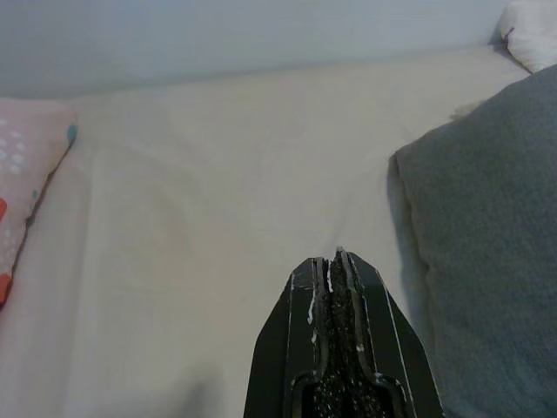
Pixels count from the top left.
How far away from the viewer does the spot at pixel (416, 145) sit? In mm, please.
It's about 513 mm away.
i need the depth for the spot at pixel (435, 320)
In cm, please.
Looks like 35.7 cm.
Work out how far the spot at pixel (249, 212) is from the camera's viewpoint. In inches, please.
It's 20.3 in away.
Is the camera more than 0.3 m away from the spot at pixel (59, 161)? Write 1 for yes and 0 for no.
1
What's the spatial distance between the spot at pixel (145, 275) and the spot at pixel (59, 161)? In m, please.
Roughly 0.309 m.
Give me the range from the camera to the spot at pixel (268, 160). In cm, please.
About 58.5 cm from the camera.
